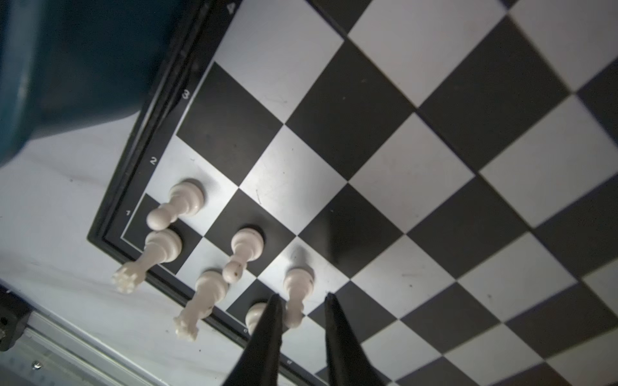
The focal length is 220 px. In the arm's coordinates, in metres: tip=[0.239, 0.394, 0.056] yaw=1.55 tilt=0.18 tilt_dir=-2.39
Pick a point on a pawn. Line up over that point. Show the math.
Pawn: pixel (299, 279)
Where the gripper would land: (300, 296)
Error right in the image ≈ -0.002 m
Error up in the image ≈ 0.000 m
Image right, in the arm's axes = (cos(yaw), sin(yaw)) = (cos(1.55), sin(1.55)) = (0.021, 1.000)
Image up, in the arm's axes = (-sin(yaw), cos(yaw)) = (-1.000, 0.021)
Move = error right × image right + error up × image up = -0.002 × (0.021, 1.000) + 0.000 × (-1.000, 0.021) = (0.000, -0.002) m
Target = tip + move = (0.239, 0.394) + (0.000, -0.002) = (0.239, 0.392) m
Length of the move = √(0.000² + (-0.002)²) = 0.002 m
Lined up to begin with (within 0.02 m)? 0.002 < 0.02, so yes
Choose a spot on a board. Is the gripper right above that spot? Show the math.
Board: pixel (404, 134)
Where the gripper would land: (300, 296)
Error right in the image ≈ 0.040 m
Error up in the image ≈ 0.068 m
Image right, in the arm's axes = (cos(yaw), sin(yaw)) = (cos(1.55), sin(1.55)) = (0.021, 1.000)
Image up, in the arm's axes = (-sin(yaw), cos(yaw)) = (-1.000, 0.021)
Move = error right × image right + error up × image up = 0.040 × (0.021, 1.000) + 0.068 × (-1.000, 0.021) = (-0.067, 0.041) m
Target = tip + move = (0.239, 0.394) + (-0.067, 0.041) = (0.172, 0.435) m
Length of the move = √((-0.067)² + 0.041²) = 0.079 m
Lined up (within 0.02 m)? 0.079 ≥ 0.02, so no
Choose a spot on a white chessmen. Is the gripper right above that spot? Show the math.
White chessmen: pixel (248, 242)
Where the gripper would land: (300, 296)
Error right in the image ≈ -0.026 m
Error up in the image ≈ 0.019 m
Image right, in the arm's axes = (cos(yaw), sin(yaw)) = (cos(1.55), sin(1.55)) = (0.021, 1.000)
Image up, in the arm's axes = (-sin(yaw), cos(yaw)) = (-1.000, 0.021)
Move = error right × image right + error up × image up = -0.026 × (0.021, 1.000) + 0.019 × (-1.000, 0.021) = (-0.020, -0.026) m
Target = tip + move = (0.239, 0.394) + (-0.020, -0.026) = (0.219, 0.368) m
Length of the move = √((-0.020)² + (-0.026)²) = 0.033 m
Lined up (within 0.02 m)? 0.033 ≥ 0.02, so no
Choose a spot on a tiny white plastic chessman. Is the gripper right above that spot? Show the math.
Tiny white plastic chessman: pixel (164, 244)
Where the gripper would land: (300, 296)
Error right in the image ≈ -0.070 m
Error up in the image ≈ 0.015 m
Image right, in the arm's axes = (cos(yaw), sin(yaw)) = (cos(1.55), sin(1.55)) = (0.021, 1.000)
Image up, in the arm's axes = (-sin(yaw), cos(yaw)) = (-1.000, 0.021)
Move = error right × image right + error up × image up = -0.070 × (0.021, 1.000) + 0.015 × (-1.000, 0.021) = (-0.016, -0.070) m
Target = tip + move = (0.239, 0.394) + (-0.016, -0.070) = (0.223, 0.324) m
Length of the move = √((-0.016)² + (-0.070)²) = 0.072 m
Lined up (within 0.02 m)? 0.072 ≥ 0.02, so no
